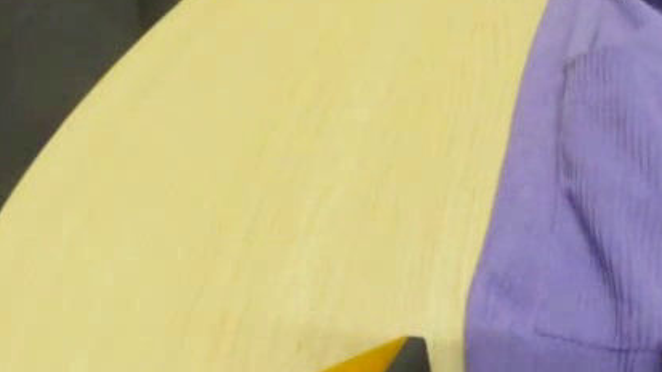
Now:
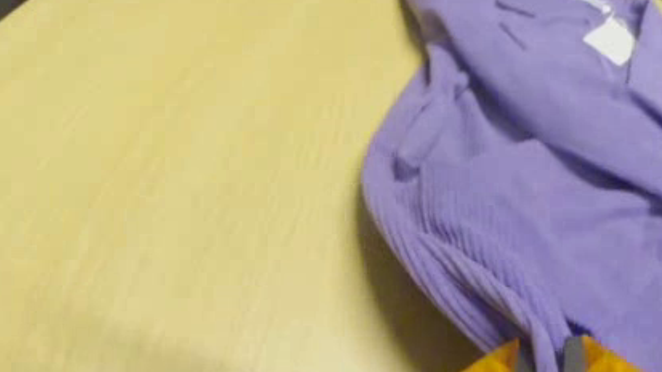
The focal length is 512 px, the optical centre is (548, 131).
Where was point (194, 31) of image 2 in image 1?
[325, 3]
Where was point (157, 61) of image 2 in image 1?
[295, 33]
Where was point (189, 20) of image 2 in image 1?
out of view
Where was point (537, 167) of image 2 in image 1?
out of view
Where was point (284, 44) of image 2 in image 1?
out of view
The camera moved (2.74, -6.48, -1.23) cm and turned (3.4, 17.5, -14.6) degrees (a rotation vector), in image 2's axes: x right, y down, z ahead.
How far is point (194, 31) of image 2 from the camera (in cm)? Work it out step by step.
In image 1: (325, 3)
Lens distortion: too large to triangulate
Depth ≈ 34.0 cm
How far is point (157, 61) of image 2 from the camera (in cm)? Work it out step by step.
In image 1: (295, 33)
Lens distortion: too large to triangulate
Depth ≈ 29.8 cm
